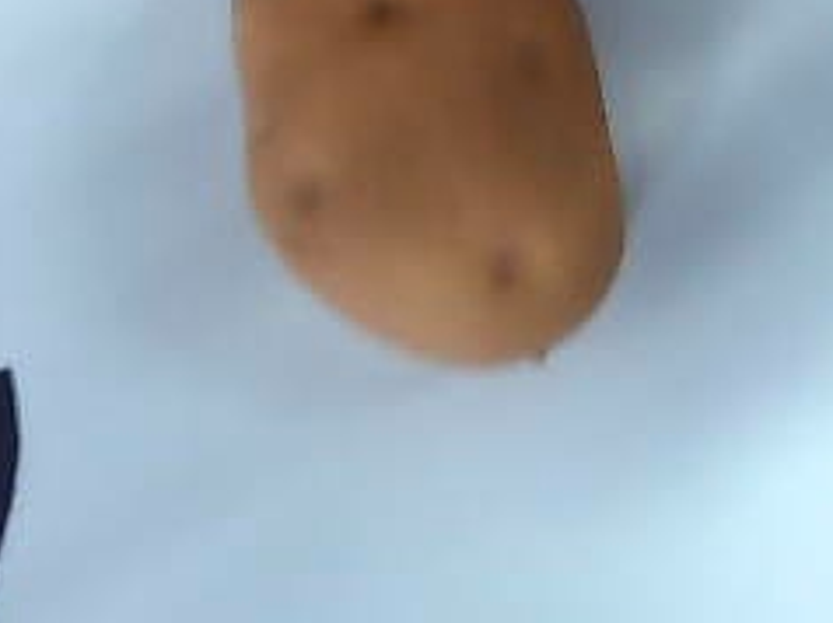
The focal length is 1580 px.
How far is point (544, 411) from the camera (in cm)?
31.0
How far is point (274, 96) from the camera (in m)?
0.261
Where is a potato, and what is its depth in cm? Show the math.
Position in the image: (425, 110)
Endpoints: (245, 146), (599, 76)
Span in the image = √((599 − 245)² + (146 − 76)²) = 361 px
Physical span ≈ 6.0 cm
Depth = focal length × physical span ÷ span in the image = 1580 × 6.0 ÷ 361 = 26.3 cm
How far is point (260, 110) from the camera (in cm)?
26.3
